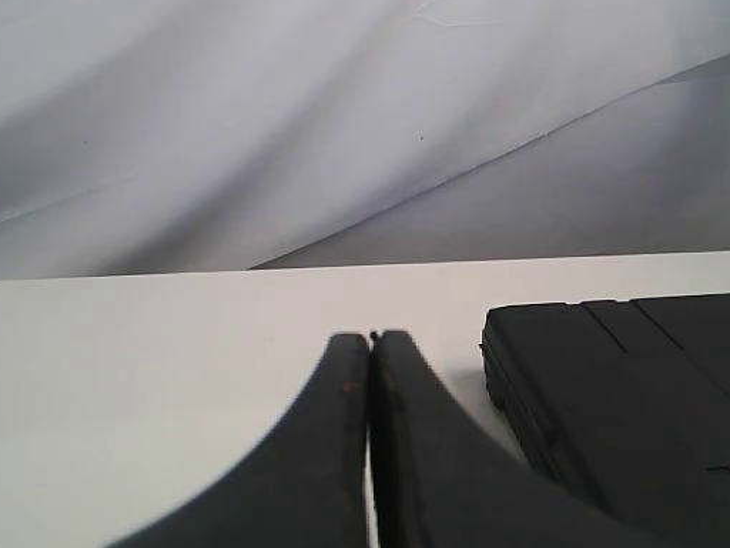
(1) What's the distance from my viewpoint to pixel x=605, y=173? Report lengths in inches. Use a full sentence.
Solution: The depth of pixel x=605, y=173 is 37 in.
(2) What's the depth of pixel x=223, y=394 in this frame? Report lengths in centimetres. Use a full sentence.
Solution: The camera is separated from pixel x=223, y=394 by 50 cm.
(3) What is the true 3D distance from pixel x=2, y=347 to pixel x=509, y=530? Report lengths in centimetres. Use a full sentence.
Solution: Going straight from pixel x=2, y=347 to pixel x=509, y=530 covers 59 cm.
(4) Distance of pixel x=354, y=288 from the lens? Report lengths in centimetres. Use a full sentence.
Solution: Pixel x=354, y=288 is at a depth of 66 cm.
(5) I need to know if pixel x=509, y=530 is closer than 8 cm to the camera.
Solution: yes
